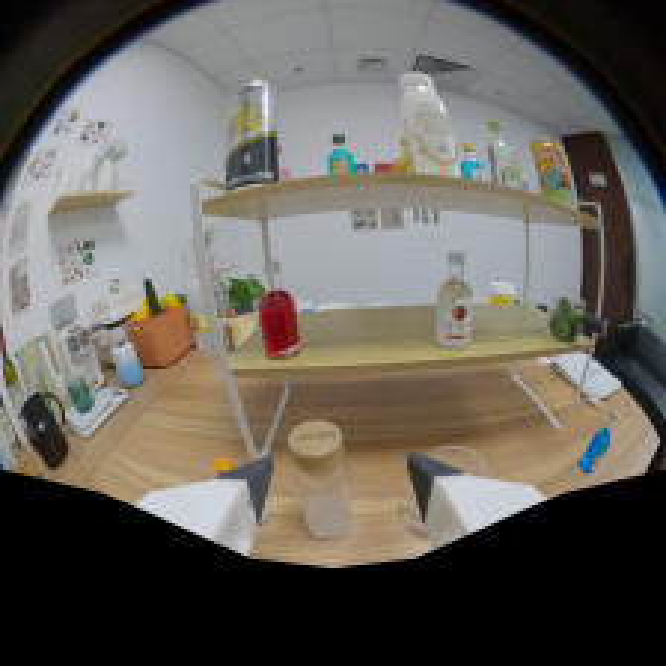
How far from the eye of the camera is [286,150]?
1.673 m

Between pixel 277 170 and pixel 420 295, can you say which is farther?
pixel 420 295

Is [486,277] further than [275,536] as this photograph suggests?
Yes

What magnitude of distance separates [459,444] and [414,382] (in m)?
0.186

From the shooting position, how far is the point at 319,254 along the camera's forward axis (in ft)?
6.477

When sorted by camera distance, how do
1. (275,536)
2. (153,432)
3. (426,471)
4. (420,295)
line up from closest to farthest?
(426,471) → (275,536) → (153,432) → (420,295)

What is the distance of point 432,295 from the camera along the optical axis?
79.62 inches

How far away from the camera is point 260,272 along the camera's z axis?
2.052 meters

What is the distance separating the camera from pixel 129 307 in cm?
62.8

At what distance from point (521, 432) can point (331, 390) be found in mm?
354

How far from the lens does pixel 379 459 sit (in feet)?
1.042

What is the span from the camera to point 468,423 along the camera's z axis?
353mm

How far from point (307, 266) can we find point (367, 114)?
143.1cm

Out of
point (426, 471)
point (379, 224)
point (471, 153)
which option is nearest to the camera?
point (426, 471)

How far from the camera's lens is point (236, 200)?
0.196 m

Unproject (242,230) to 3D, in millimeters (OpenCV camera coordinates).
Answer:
(-749, -862, 1931)

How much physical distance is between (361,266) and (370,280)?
0.139 metres

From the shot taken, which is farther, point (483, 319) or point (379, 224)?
point (379, 224)

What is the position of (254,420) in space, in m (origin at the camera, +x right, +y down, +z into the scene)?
(-0.135, 0.147, 0.414)

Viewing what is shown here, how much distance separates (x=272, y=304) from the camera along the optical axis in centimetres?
24.8

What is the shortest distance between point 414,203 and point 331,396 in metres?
0.352

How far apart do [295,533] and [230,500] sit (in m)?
0.210

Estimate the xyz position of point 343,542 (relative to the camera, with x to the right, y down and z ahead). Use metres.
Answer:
(0.011, 0.215, 0.203)
